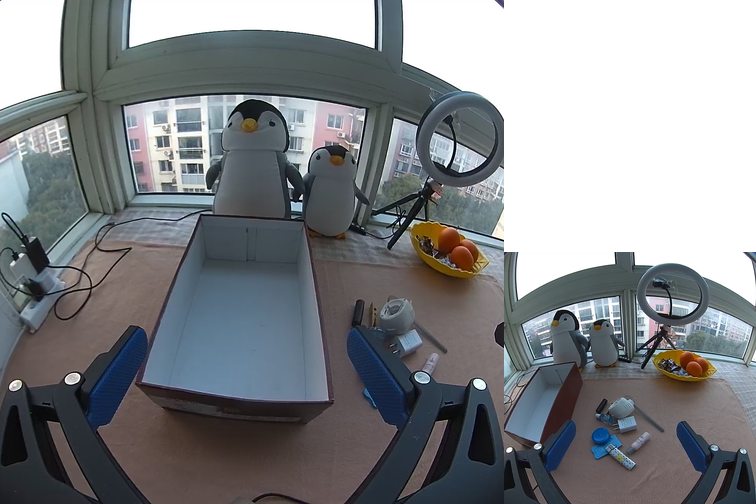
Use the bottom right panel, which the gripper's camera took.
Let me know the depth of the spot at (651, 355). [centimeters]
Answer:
50.8
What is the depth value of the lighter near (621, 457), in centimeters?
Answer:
23.6
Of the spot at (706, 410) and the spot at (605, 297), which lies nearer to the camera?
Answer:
spot at (706, 410)
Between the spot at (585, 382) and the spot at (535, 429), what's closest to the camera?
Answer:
spot at (535, 429)
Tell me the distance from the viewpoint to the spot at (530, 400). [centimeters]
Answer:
33.2
